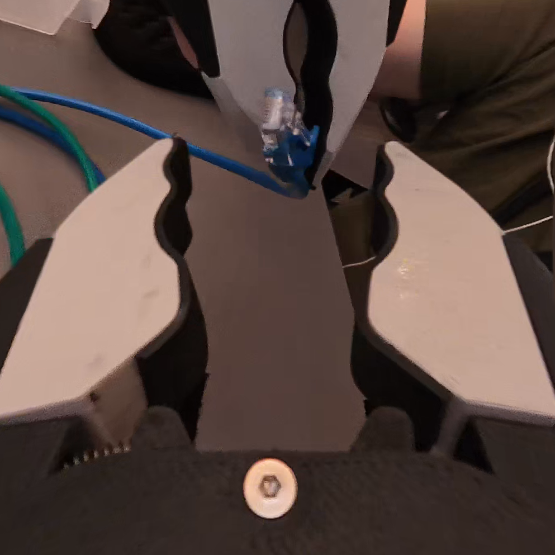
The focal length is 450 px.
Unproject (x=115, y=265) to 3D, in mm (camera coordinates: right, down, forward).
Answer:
(-30, -4, 86)

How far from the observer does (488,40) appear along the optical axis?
33.4 centimetres

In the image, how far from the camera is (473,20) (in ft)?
1.09

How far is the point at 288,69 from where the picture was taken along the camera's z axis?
126 mm

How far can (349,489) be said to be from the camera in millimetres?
56

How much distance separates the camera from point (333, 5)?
12.0 centimetres

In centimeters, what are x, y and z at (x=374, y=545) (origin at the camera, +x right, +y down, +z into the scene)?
(1.0, 2.6, 5.3)

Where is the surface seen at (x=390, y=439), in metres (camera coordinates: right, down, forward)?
(0.015, 0.019, 0.063)

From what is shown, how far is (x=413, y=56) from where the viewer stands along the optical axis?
35.5 centimetres

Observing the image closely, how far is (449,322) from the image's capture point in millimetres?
76

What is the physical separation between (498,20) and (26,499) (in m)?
0.42

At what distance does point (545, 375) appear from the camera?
7.0 centimetres

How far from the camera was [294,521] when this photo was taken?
0.180 feet
